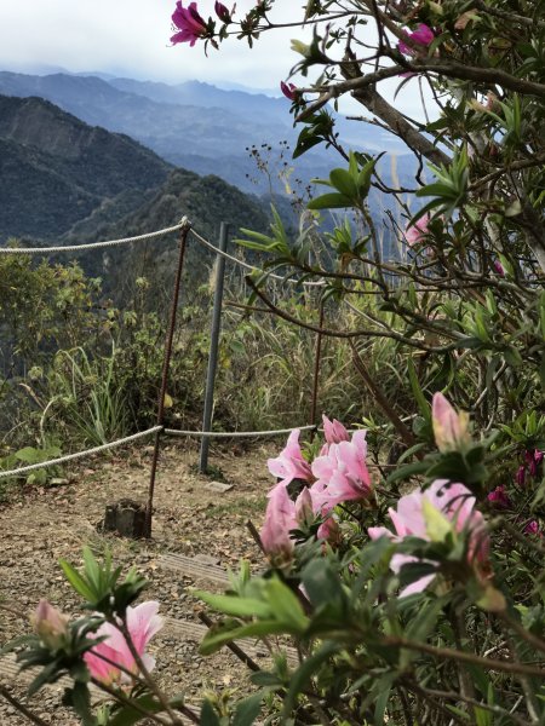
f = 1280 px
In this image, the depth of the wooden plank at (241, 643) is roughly 355 centimetres.
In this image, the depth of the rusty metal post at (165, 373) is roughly 441 centimetres.
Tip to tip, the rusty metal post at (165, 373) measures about 111 centimetres.
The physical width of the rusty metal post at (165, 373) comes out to 2 centimetres.
